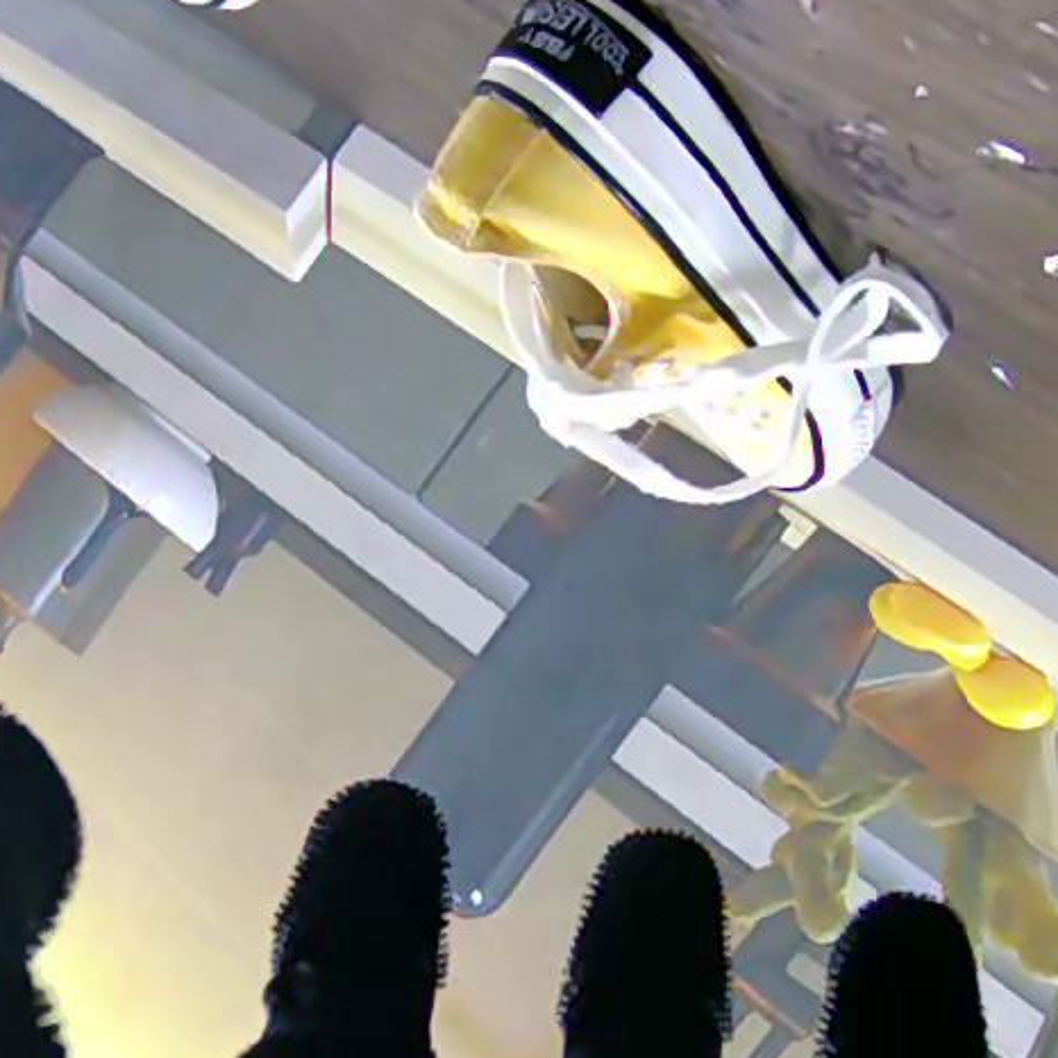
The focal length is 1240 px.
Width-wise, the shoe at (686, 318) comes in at nine centimetres.
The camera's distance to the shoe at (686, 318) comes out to thirty-five centimetres.
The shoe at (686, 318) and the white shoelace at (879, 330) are six centimetres apart.
